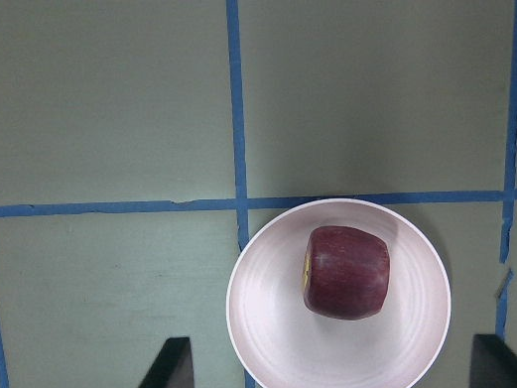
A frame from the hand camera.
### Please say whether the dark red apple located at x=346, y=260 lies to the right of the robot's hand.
Yep

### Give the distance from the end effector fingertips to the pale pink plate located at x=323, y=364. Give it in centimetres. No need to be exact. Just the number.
29

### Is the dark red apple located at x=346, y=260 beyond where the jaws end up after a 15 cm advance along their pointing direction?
Yep

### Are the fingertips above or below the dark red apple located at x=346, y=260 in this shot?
Below

